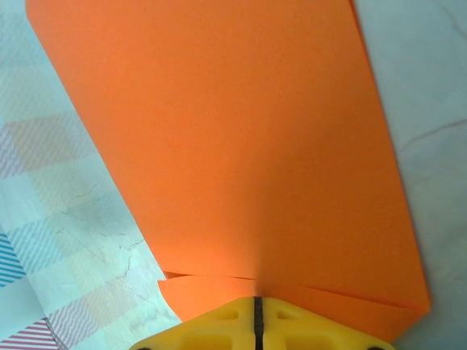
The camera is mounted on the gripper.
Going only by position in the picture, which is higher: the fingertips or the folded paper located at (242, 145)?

The folded paper located at (242, 145)

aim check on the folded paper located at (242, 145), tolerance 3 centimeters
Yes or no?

No

